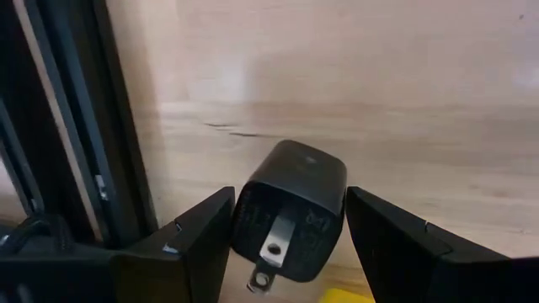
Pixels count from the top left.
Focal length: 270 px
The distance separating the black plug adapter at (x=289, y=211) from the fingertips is 2.5 cm.
